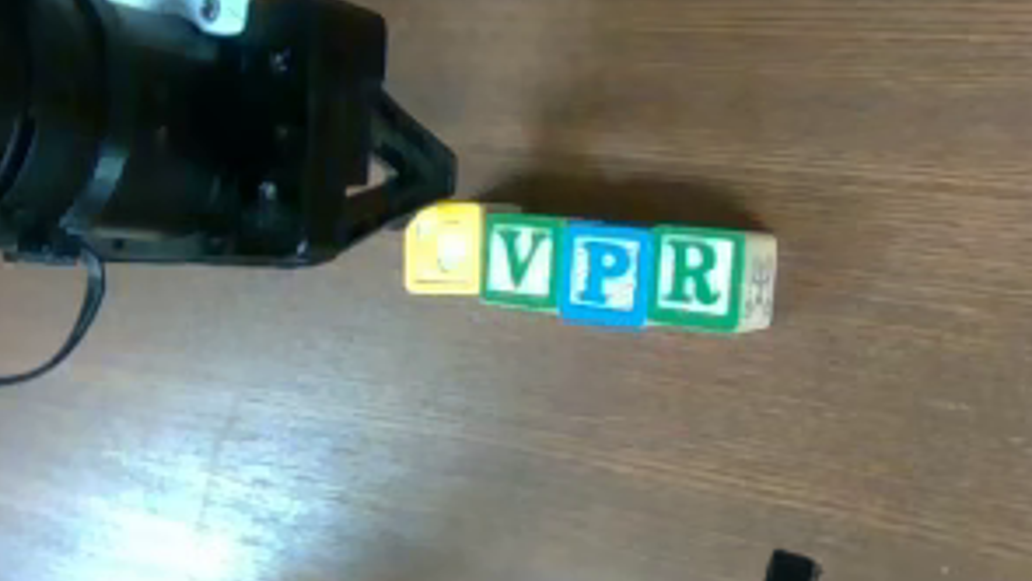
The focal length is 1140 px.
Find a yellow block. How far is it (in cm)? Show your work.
Location: (449, 225)
Endpoints: (444, 204), (444, 292)
Size in the image = 292 - 204 = 88 px
Real size: about 2.9 cm
Distance = focal length * real size / size in the image = 1140 * 2.9 / 88 = 37.6 cm
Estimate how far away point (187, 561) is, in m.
0.48
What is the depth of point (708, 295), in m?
0.34
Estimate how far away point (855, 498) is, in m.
0.35
